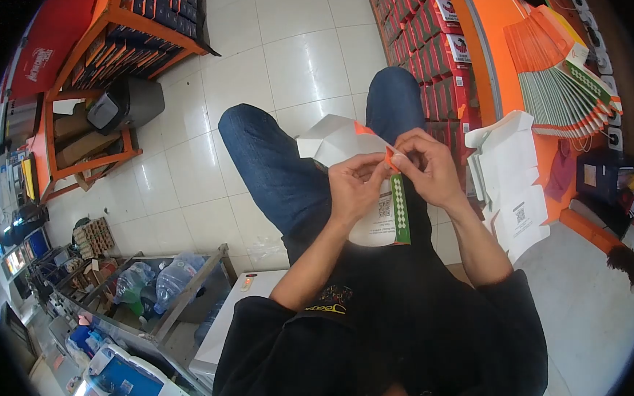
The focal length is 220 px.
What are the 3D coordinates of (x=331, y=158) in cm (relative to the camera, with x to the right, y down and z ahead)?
(2.7, -7.3, 41.2)

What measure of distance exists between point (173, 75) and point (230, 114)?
40.72 inches

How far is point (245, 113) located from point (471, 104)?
0.551 metres

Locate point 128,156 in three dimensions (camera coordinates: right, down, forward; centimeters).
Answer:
(-128.5, -29.0, 110.2)

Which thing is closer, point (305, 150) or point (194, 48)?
point (305, 150)

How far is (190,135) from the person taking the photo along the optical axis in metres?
1.169

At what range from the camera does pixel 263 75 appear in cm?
103.8

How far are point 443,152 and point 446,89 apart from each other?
0.345 metres

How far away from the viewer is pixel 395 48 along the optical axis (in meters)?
0.710

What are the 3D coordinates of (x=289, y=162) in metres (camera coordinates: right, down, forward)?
(-0.060, -0.076, 0.473)

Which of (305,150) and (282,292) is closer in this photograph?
(282,292)

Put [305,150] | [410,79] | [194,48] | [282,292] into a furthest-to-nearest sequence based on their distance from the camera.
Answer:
1. [194,48]
2. [410,79]
3. [305,150]
4. [282,292]

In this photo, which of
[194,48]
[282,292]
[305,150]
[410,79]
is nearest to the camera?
[282,292]

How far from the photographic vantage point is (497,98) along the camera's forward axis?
0.290 metres

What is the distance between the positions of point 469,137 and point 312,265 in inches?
13.86

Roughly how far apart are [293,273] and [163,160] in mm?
1372

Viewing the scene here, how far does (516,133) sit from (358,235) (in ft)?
1.239

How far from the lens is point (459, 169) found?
0.493m

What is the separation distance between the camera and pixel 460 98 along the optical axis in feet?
1.384

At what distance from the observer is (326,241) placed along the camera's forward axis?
34.2 cm

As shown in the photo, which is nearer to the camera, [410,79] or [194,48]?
[410,79]

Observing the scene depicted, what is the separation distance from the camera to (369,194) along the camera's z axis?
1.027 feet

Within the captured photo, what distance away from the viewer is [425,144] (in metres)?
0.279
